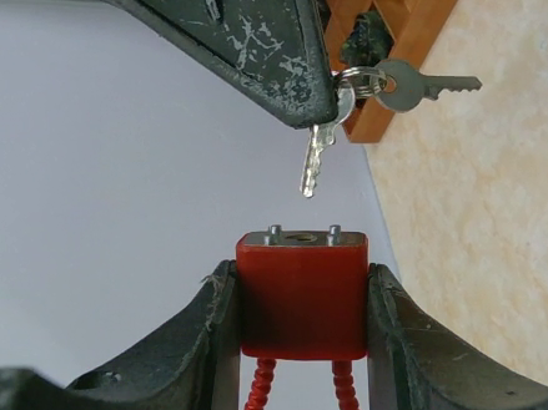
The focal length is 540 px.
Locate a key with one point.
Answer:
(316, 157)

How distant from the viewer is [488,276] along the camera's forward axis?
22.32 inches

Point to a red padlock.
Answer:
(302, 297)

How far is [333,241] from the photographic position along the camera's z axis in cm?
13.2

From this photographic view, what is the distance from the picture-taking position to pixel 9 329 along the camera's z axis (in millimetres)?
627

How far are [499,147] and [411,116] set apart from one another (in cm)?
17.1

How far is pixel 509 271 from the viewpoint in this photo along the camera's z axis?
1.758ft

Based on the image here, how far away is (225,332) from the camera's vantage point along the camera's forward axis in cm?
9.8

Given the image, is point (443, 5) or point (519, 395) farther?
point (443, 5)

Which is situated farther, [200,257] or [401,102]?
[200,257]

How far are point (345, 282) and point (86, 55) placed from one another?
758 mm

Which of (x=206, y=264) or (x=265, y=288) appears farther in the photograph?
(x=206, y=264)

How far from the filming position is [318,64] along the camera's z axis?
128 mm

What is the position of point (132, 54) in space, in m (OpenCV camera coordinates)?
(-0.207, -0.223, 0.813)

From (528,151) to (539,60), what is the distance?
85mm

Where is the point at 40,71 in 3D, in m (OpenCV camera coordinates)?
(-0.321, -0.184, 0.765)

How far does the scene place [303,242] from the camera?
0.134 meters

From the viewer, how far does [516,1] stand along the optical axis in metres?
0.508

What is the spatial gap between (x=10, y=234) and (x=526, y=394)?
697mm
